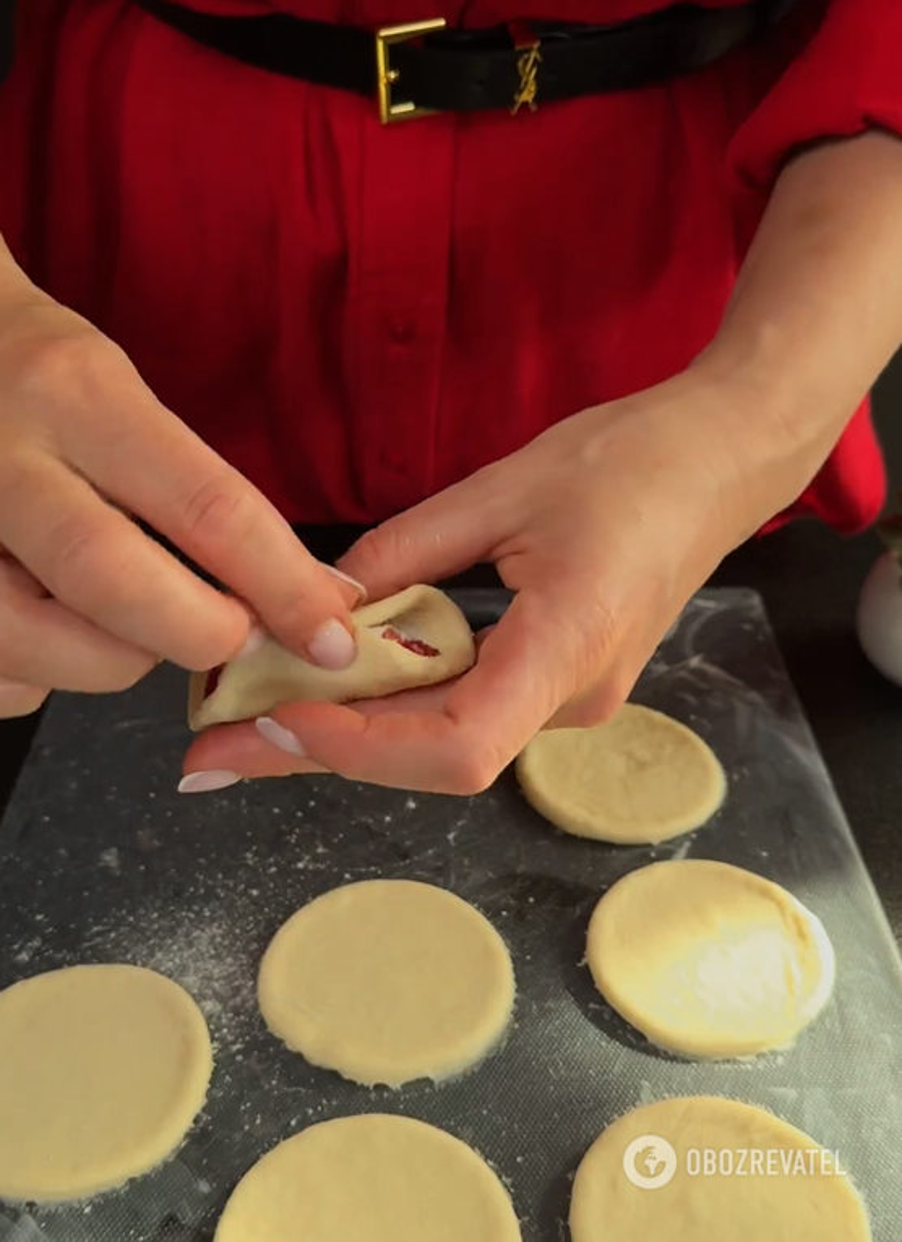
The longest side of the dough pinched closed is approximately 8.0cm.
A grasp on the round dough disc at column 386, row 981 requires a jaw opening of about 7.6cm.
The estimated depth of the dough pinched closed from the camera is 50.8cm.
